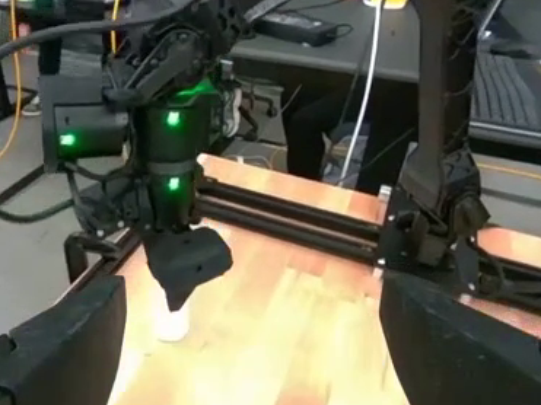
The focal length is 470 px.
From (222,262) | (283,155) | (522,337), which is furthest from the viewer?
(283,155)

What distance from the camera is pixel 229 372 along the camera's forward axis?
0.486 metres

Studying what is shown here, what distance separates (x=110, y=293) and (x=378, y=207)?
0.709 m

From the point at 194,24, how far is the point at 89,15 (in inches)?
78.01

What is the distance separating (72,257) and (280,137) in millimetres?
2582

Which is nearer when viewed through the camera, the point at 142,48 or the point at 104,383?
the point at 104,383

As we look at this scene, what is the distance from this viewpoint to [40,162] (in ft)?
8.157

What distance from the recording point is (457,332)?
82mm

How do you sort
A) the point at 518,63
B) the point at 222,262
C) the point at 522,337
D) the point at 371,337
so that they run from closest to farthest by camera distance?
the point at 522,337, the point at 222,262, the point at 371,337, the point at 518,63

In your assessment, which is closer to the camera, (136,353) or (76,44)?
(136,353)

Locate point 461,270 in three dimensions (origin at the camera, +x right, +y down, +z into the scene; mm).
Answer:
(232, 85, 621)

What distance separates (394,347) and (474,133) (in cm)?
87.7

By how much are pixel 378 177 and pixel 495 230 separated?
24.6 centimetres

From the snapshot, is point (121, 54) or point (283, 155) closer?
point (121, 54)

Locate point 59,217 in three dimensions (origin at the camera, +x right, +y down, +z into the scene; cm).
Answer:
(-100.2, 7.2, 211.5)

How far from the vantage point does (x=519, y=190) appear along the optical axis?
9.072 feet

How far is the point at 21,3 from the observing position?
202.7cm

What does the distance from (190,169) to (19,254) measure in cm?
178.9

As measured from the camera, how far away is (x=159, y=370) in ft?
1.557

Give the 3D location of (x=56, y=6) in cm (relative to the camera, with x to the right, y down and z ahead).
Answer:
(-98.2, -90.2, 205.8)

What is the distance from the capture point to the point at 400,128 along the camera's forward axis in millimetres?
941

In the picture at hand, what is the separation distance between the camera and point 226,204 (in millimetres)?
722

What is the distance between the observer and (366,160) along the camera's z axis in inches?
38.17
